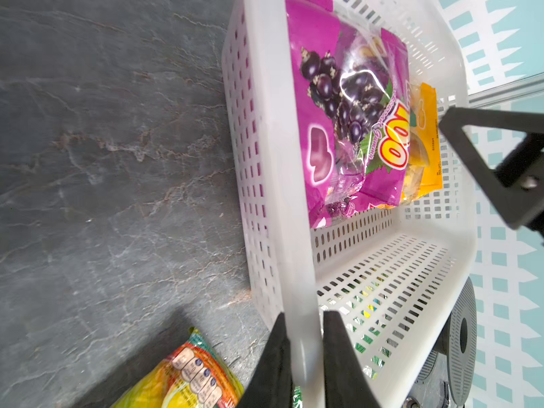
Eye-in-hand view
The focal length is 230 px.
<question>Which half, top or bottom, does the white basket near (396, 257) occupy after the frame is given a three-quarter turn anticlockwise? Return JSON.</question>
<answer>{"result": "bottom"}</answer>
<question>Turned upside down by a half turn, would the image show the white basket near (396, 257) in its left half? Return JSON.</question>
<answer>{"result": "yes"}</answer>
